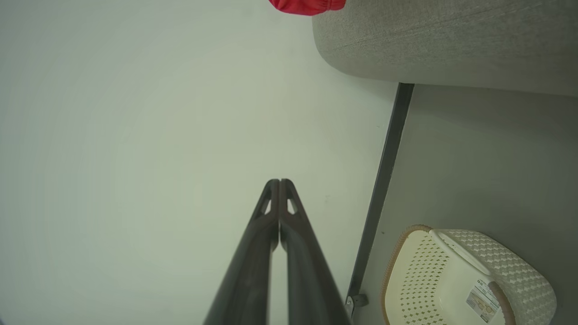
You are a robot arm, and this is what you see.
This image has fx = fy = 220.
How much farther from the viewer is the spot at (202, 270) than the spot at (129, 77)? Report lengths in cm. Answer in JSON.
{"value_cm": 27.4}
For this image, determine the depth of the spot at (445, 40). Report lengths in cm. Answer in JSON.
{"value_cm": 16.8}
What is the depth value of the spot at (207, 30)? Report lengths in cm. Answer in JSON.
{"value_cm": 44.3}
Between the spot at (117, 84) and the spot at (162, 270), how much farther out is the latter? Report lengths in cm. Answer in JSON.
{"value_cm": 24.3}
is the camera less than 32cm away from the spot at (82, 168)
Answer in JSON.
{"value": false}
